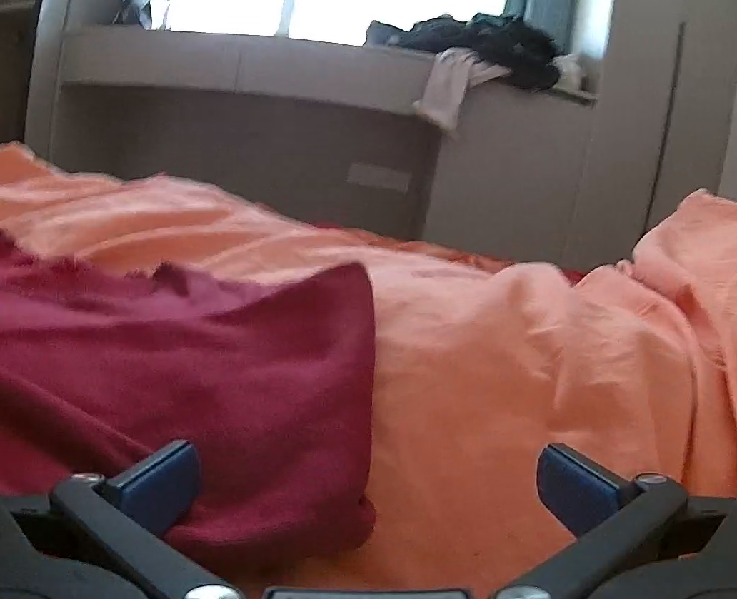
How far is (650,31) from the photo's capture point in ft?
4.743

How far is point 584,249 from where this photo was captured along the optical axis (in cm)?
168.9

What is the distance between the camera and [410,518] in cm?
16.8

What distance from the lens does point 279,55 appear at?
155.7 centimetres

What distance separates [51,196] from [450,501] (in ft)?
1.673

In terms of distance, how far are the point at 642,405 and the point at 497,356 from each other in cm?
7.0

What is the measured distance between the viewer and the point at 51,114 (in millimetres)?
1554

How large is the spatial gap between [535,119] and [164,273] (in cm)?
151.0

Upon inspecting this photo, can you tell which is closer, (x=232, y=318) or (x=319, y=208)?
(x=232, y=318)

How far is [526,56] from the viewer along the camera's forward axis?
1.480m

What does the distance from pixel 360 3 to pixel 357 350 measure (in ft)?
8.242

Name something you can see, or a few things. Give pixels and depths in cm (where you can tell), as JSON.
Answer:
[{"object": "window seat", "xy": [256, 60]}, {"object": "orange bedcover", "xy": [612, 365], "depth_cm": 22.6}]

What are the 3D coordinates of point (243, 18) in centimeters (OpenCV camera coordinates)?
(-57.4, -129.6, 214.4)

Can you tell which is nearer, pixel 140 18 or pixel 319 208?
pixel 140 18

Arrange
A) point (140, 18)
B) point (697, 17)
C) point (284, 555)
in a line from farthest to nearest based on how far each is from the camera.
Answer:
point (140, 18)
point (697, 17)
point (284, 555)

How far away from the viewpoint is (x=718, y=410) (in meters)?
0.219

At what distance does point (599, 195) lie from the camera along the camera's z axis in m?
1.630

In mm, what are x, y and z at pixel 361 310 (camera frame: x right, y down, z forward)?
(-3, 5, 244)
